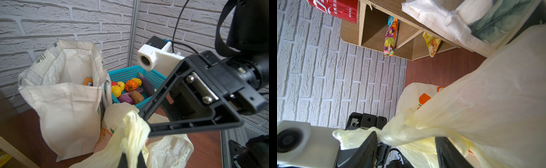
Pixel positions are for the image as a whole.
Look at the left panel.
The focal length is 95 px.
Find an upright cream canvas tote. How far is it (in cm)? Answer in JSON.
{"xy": [65, 110], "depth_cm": 21.0}
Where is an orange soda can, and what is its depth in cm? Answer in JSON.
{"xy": [87, 80], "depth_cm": 42.7}
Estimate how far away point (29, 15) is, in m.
0.316
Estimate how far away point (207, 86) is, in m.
0.092
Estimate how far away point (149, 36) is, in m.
0.685
